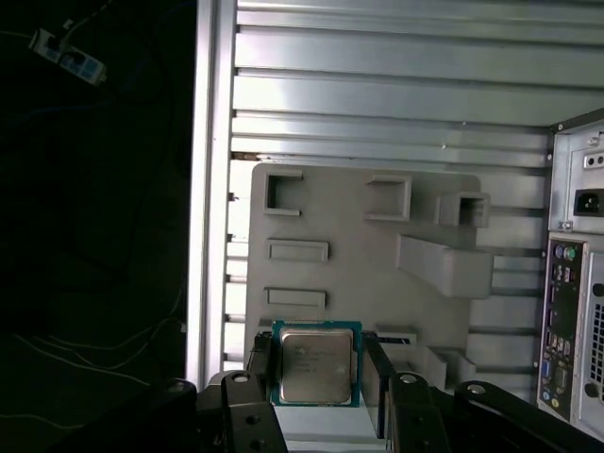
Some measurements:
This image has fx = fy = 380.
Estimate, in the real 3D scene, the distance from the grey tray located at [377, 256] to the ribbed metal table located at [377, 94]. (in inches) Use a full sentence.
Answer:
In the real scene, the grey tray located at [377, 256] and the ribbed metal table located at [377, 94] are separated by 6.1 inches, point to point.
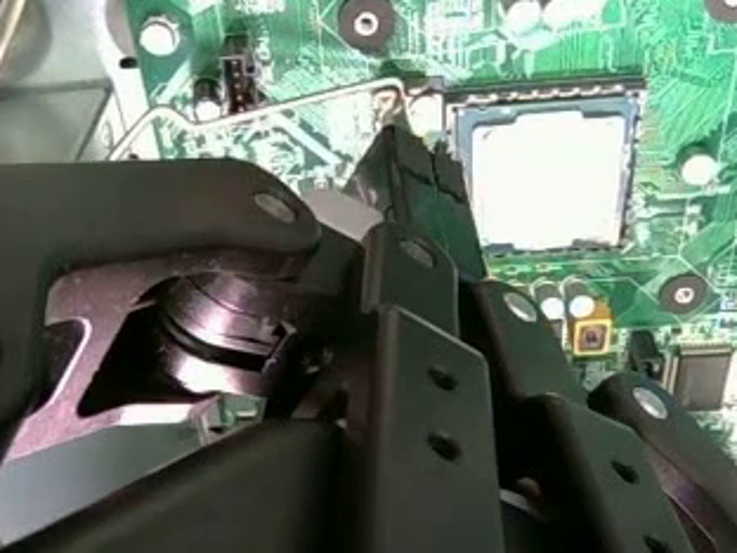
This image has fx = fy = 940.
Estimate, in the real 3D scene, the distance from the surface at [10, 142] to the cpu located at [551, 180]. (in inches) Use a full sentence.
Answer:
In the real scene, the surface at [10, 142] and the cpu located at [551, 180] are separated by 4.7 inches, point to point.
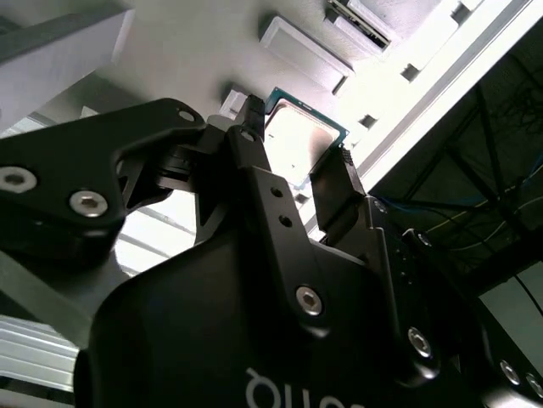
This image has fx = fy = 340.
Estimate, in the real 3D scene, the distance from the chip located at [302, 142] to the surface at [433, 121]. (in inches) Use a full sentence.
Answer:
In the real scene, the chip located at [302, 142] and the surface at [433, 121] are separated by 5.2 inches, point to point.
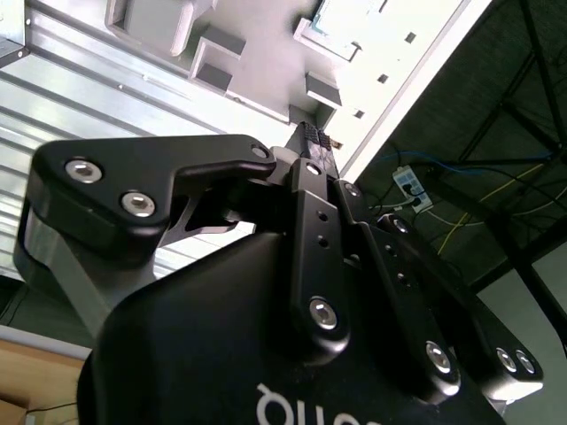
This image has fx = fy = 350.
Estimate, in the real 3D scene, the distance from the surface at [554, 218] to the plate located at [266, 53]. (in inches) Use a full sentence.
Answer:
In the real scene, the surface at [554, 218] and the plate located at [266, 53] are separated by 64.8 inches, point to point.
